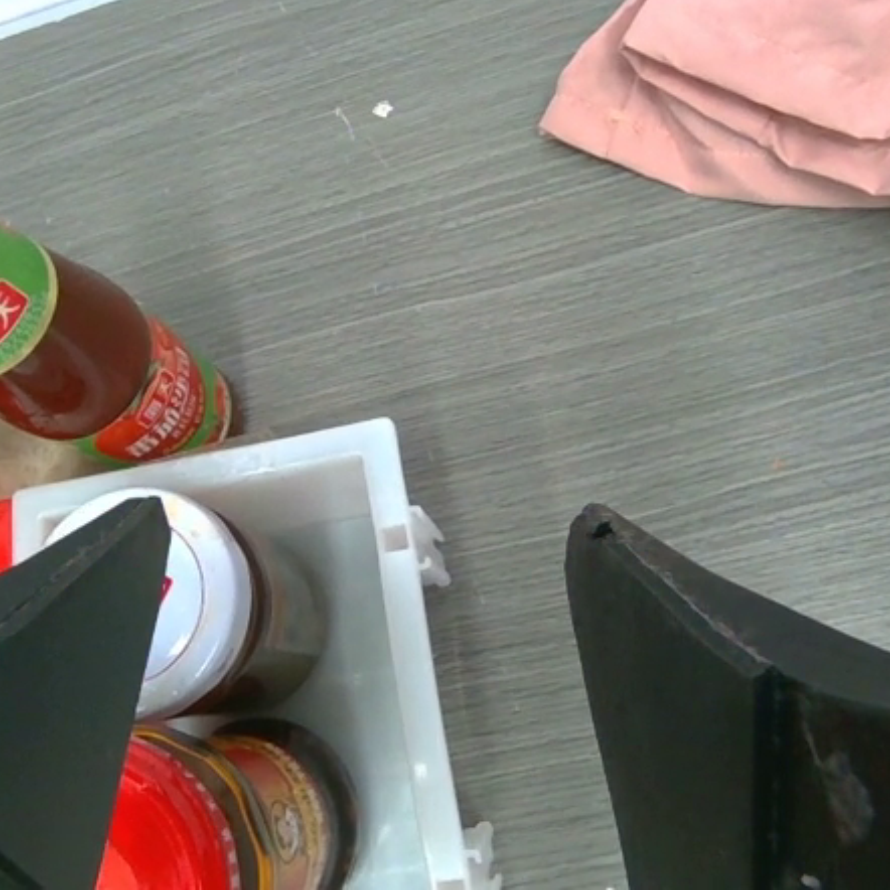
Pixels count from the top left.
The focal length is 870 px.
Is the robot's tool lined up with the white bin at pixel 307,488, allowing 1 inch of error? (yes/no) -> No.
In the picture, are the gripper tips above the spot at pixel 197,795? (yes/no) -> Yes.
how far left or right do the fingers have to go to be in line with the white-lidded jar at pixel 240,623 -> Left by 3.2 centimeters.
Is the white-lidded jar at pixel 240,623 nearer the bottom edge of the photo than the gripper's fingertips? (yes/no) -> Yes.
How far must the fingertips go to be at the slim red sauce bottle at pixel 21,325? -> 11.7 centimeters.
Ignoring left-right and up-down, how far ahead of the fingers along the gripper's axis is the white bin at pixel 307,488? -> 7.3 centimeters.
